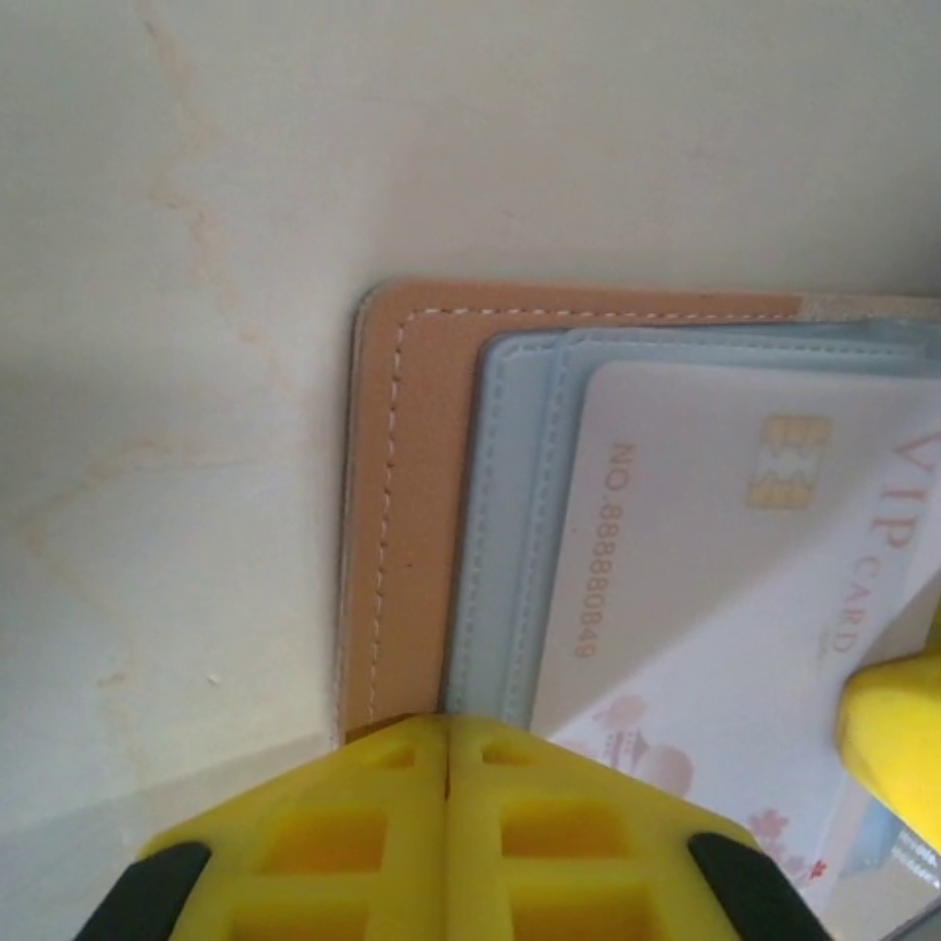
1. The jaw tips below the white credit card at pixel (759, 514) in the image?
yes
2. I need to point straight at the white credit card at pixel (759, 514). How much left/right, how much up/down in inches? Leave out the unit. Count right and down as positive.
1.5, -1.0
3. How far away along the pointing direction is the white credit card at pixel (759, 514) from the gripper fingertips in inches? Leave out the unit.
0.6
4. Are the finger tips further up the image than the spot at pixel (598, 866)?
yes
